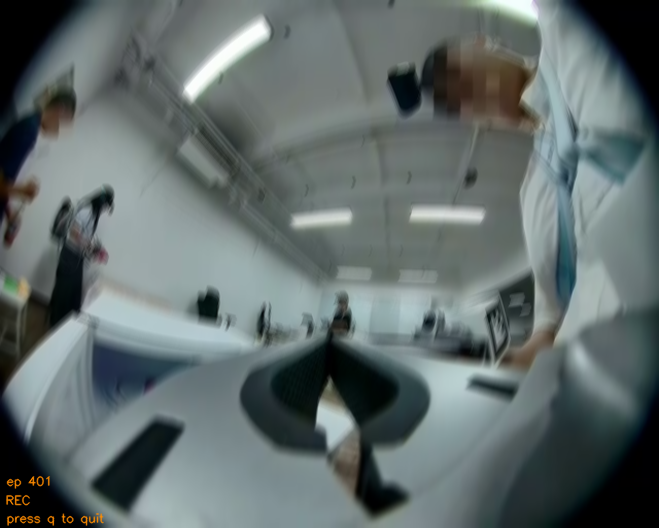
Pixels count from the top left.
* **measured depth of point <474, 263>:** 4.0 metres
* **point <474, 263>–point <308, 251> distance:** 5.7 metres
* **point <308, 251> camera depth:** 5.5 metres
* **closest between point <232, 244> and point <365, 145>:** point <365, 145>
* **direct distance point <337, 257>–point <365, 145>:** 4.3 metres
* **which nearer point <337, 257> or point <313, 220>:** point <313, 220>
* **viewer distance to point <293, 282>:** 5.1 metres
